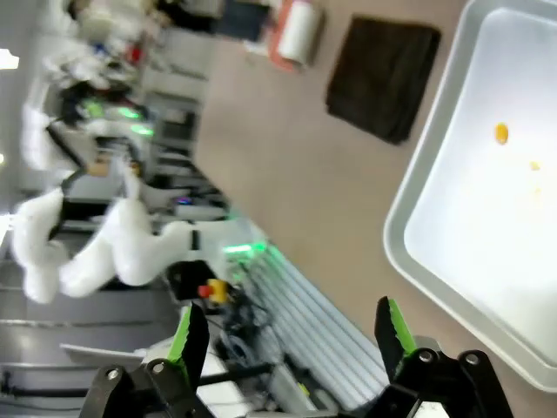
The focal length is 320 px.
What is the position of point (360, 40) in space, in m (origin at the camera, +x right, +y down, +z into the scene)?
(0.125, -0.266, 0.424)

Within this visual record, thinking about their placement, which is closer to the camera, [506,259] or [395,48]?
[506,259]

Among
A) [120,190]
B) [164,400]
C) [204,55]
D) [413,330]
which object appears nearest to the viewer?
[164,400]

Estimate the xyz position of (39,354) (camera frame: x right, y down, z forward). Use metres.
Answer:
(-2.566, 1.500, 2.481)

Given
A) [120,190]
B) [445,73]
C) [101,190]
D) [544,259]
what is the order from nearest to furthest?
[544,259] → [445,73] → [120,190] → [101,190]

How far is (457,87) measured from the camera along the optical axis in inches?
11.85

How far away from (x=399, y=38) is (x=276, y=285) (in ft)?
2.148

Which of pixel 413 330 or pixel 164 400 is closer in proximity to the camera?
pixel 164 400

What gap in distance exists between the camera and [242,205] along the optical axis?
70.9cm

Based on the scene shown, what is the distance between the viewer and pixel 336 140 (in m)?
0.473

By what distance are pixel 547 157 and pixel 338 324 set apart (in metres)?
0.531

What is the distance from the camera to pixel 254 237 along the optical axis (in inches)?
35.83

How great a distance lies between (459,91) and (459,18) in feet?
0.342

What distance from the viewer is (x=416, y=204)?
0.356 meters

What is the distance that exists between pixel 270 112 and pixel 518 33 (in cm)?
48.2

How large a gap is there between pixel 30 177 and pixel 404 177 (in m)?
6.190

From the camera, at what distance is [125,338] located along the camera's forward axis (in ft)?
10.558

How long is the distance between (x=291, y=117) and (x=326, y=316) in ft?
1.398

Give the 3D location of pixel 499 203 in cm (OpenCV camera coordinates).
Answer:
(22.9, -1.2, 27.3)

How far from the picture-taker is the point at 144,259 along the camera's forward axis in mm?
731

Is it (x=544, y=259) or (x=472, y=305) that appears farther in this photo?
(x=472, y=305)

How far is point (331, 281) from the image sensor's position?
0.477 metres

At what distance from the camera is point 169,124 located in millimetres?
2357
